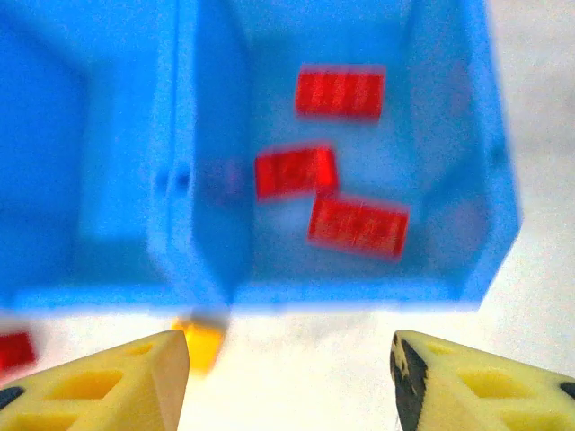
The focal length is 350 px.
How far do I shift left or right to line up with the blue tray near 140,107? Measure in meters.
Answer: 0.127 m left or so.
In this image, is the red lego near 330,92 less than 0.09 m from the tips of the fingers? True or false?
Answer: False.
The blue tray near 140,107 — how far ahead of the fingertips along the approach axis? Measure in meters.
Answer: Still 0.248 m.
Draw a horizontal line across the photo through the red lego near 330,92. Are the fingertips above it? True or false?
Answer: False.
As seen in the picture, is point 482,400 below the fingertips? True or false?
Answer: True.
